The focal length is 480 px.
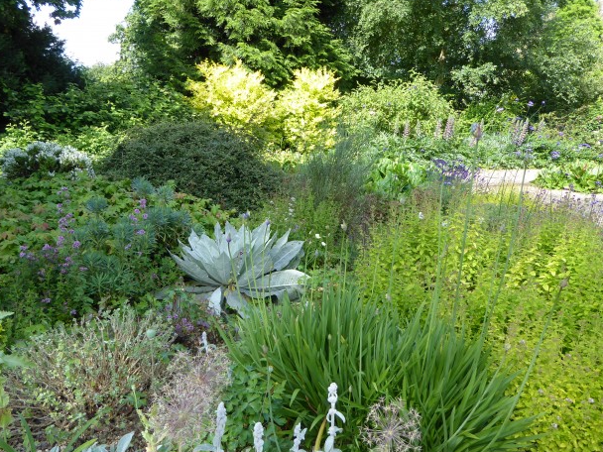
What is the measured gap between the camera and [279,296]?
326cm

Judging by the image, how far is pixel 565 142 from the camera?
13.1m

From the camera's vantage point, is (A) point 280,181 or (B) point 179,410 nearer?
(B) point 179,410

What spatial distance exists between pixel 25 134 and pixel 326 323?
830cm

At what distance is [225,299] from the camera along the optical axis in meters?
3.50

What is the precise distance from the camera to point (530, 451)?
2337 millimetres

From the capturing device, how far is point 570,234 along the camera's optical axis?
11.4 feet

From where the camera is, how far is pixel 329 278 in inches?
135

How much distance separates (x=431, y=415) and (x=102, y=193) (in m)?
4.14

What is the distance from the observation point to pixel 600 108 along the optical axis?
18305mm

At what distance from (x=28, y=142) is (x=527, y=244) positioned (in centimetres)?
779

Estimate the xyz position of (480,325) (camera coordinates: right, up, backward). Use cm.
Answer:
(103, -58, -278)

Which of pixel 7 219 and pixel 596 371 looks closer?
pixel 596 371

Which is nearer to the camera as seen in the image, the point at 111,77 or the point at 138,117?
the point at 138,117

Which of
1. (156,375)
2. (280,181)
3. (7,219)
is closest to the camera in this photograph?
(156,375)

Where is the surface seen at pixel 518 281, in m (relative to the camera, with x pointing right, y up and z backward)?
(1.49, -0.38, -3.34)

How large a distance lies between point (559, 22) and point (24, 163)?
806 inches

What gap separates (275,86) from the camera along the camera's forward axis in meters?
15.6

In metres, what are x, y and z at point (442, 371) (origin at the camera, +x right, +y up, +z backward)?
(0.55, -0.57, -1.88)

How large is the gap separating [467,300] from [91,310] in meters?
2.29

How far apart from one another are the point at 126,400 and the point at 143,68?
578 inches

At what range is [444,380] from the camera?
1779 millimetres

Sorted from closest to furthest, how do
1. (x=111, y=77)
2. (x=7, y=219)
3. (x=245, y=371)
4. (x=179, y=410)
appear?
(x=179, y=410)
(x=245, y=371)
(x=7, y=219)
(x=111, y=77)
